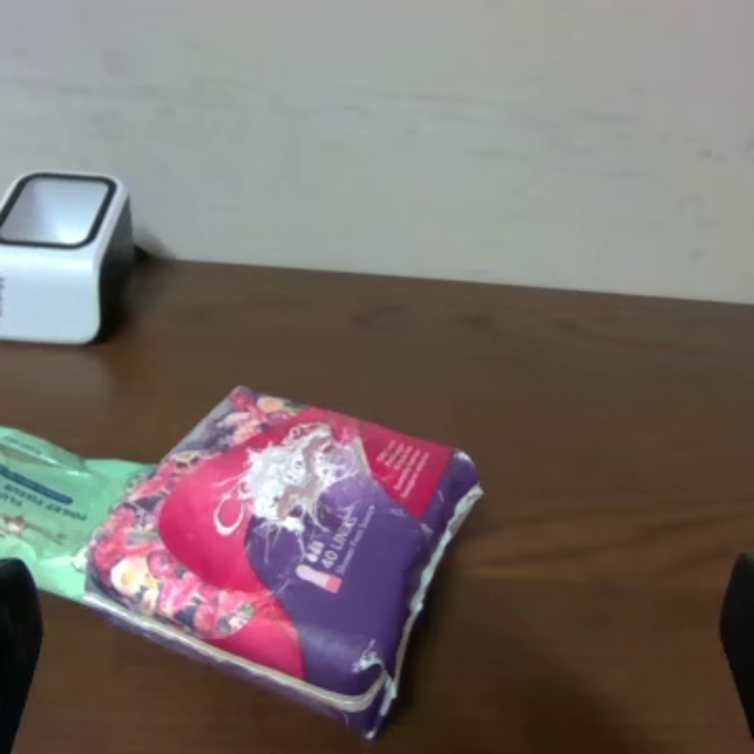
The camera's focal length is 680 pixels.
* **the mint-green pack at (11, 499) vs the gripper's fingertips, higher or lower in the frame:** Higher
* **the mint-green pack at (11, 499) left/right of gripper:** Left
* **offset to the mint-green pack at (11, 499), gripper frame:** Left 15.9 cm, down 10.2 cm, forward 17.4 cm
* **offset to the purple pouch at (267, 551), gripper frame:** Left 3.8 cm, down 8.8 cm, forward 12.3 cm
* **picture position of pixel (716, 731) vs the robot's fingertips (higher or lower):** Lower
